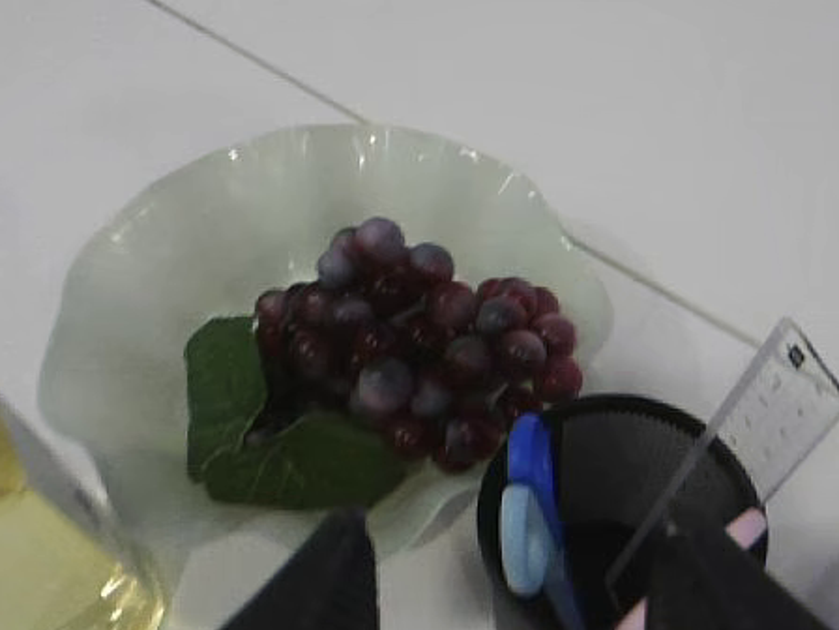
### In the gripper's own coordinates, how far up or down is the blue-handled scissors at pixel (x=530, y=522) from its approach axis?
It's 7.1 cm down.

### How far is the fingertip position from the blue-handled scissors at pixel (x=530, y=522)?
About 12.2 cm straight-line.

